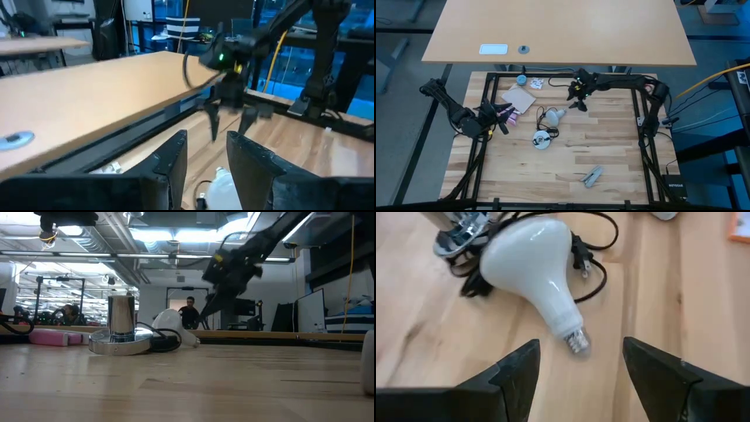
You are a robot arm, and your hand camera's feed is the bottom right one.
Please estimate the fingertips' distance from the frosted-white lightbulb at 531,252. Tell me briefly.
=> Looks like 10.0 centimetres.
